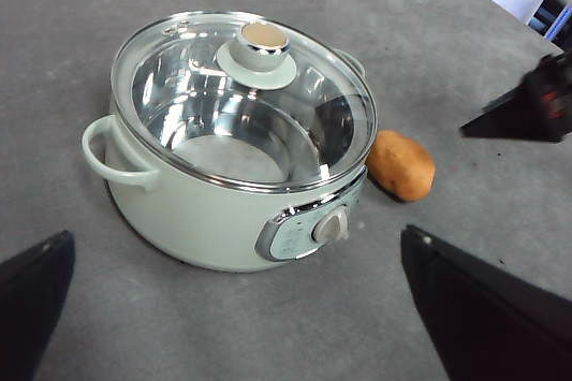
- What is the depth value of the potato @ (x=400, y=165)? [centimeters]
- about 54.4 cm
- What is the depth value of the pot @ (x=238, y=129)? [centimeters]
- about 56.5 cm
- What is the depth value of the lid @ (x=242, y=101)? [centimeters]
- about 54.2 cm
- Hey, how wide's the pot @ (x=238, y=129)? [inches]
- about 8.4 in
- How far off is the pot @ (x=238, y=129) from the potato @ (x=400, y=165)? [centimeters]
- about 18.6 cm
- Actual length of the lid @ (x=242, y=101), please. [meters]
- about 0.233 m
